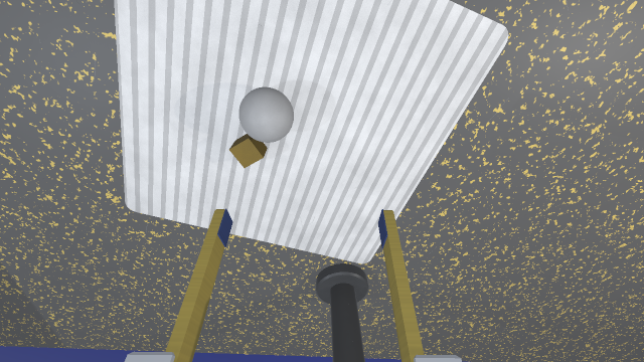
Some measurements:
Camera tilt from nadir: 31 deg
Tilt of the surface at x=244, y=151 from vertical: 90 deg
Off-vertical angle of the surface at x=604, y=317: 90 deg
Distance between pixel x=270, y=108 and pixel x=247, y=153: 7 cm
